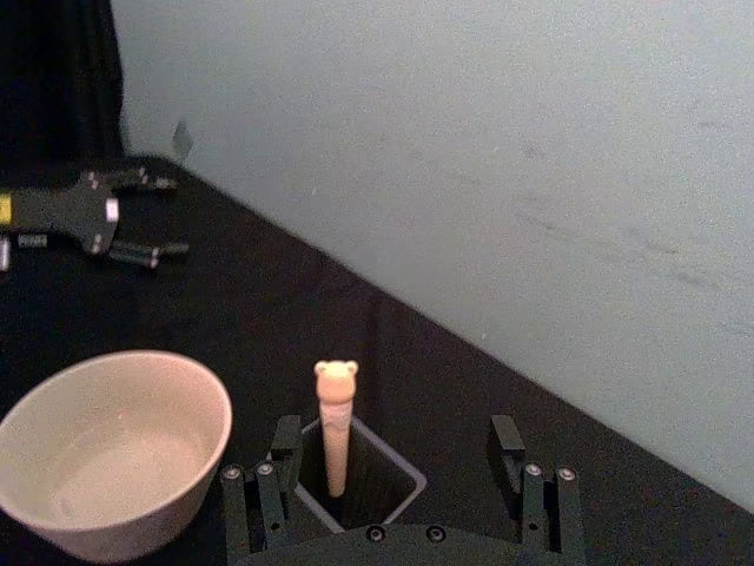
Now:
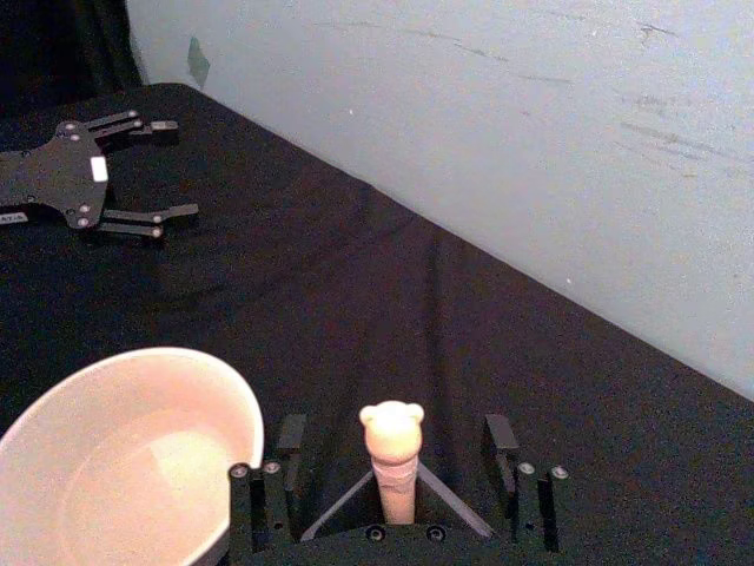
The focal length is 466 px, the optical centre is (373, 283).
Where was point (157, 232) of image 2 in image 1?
[154, 264]
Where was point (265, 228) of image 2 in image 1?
[234, 278]
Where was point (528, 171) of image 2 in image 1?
[453, 247]
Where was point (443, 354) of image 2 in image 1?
[380, 385]
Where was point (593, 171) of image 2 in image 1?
[500, 249]
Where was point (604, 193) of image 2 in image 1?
[508, 267]
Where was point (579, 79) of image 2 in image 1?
[489, 182]
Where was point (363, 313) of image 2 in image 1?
[315, 350]
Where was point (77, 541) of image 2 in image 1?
[62, 503]
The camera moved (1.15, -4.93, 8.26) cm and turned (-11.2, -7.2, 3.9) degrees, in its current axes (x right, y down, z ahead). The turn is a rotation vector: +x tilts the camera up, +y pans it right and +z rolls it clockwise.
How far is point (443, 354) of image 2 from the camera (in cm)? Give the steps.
Same point in image 1: (380, 385)
Lens distortion: small
Corrected for the turn = (380, 385) rotated by (11.2, 7.2, -3.9) degrees = (442, 290)
Shift in y = 290 − 354 = -64 px
Pixels from centre = 290 − 283 = 7 px
Depth = (focal length × move down − pixels from centre × move ahead) / shift = (466 × (-4.93) − 7 × 8.26) / (-64) = (-2297.38 − 57.82) / (-64) = -2355.2 / (-64) = 36.8 cm
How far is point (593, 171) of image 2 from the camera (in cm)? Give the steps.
Same point in image 1: (500, 249)
Lens distortion: small
Corrected for the turn = (500, 249) rotated by (11.2, 7.2, -3.9) degrees = (566, 140)
Shift in y = 140 − 171 = -31 px
Pixels from centre = 140 − 283 = -143 px
Depth = (focal length × move down − pixels from centre × move ahead) / shift = (466 × (-4.93) − (-143) × 8.26) / (-31) = (-2297.38 − (-1181.18)) / (-31) = -1116.2 / (-31) = 36.0 cm
